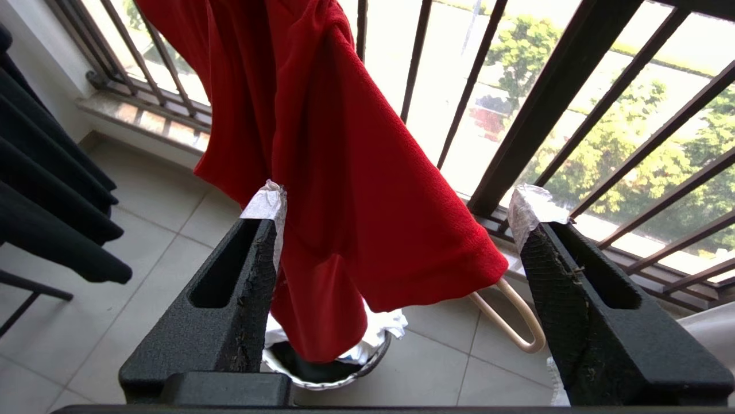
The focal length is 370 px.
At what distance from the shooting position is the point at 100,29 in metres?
1.232

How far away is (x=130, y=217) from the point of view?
1503 mm

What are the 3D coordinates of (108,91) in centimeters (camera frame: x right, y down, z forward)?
(-100.8, -45.3, 141.6)

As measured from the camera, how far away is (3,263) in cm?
142.6

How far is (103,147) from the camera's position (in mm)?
1646

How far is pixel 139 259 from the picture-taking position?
142.7 centimetres

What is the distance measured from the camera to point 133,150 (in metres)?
1.629

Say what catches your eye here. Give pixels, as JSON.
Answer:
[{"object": "basket", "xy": [344, 368]}]

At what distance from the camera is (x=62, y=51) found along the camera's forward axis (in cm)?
128.5

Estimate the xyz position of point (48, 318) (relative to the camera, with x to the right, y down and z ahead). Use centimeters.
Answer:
(-117.3, 40.4, 133.6)

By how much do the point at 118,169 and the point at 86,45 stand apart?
1.681 ft

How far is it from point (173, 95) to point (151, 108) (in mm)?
108

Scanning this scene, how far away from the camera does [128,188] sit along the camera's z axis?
1556mm

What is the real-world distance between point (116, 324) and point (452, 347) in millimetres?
1206

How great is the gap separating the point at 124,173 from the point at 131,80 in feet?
1.417
